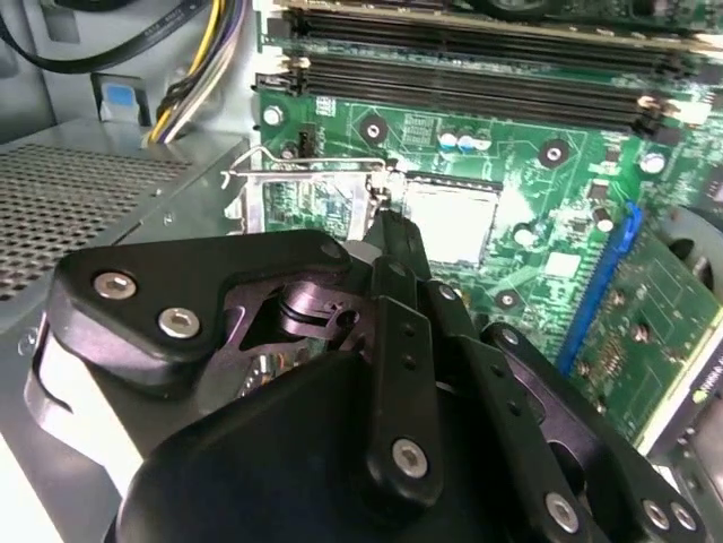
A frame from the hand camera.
Query: depth from camera for the surface at (691, 163)
In cm, please. Round it.
Result: Roughly 18 cm.
Query: Identify the one closer to the camera: the surface at (102, 119) or the surface at (86, 160).
Result: The surface at (86, 160).
Query: Can you tell how far the surface at (643, 345) is from the camera? In cm, please. Round it.
Result: Roughly 17 cm.
